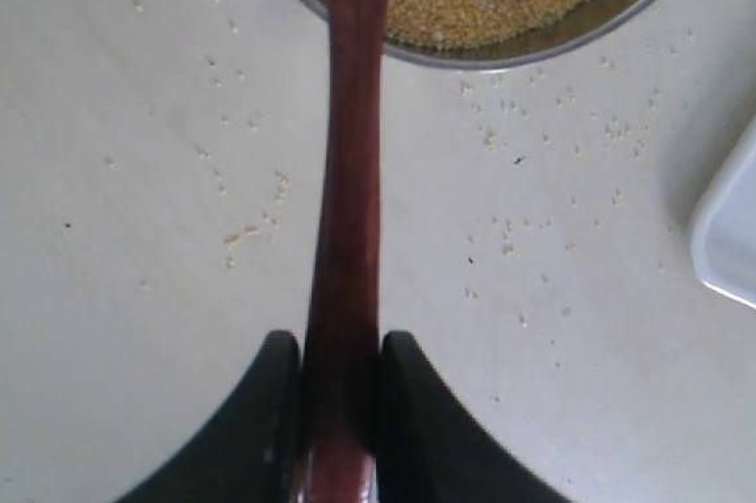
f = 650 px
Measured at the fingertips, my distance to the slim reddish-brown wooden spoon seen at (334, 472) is 19 millimetres.
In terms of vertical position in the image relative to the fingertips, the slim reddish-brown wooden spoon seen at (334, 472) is further down.
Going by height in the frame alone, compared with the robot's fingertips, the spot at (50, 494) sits lower.
